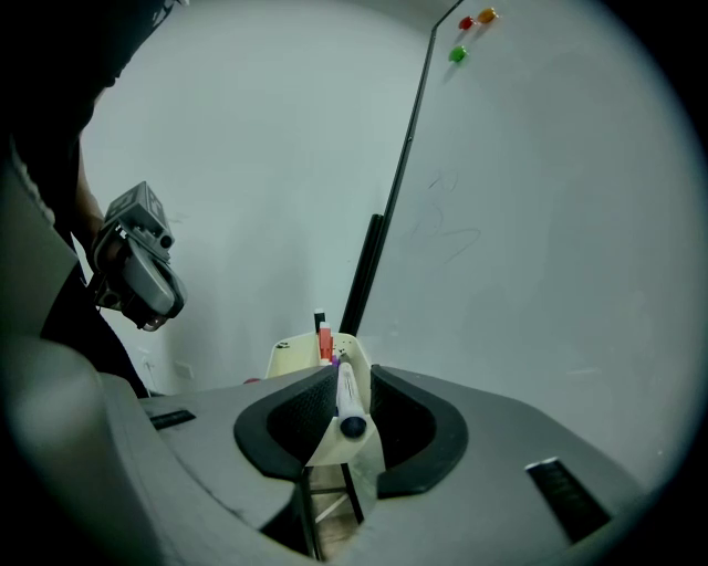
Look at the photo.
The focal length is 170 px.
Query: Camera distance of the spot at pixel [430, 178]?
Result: 5.1 inches
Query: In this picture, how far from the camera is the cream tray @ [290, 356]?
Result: 7.6 inches
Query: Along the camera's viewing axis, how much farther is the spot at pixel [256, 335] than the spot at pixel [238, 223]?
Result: 4.2 inches
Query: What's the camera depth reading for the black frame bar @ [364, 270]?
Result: 8.7 inches
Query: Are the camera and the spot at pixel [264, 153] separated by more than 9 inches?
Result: yes
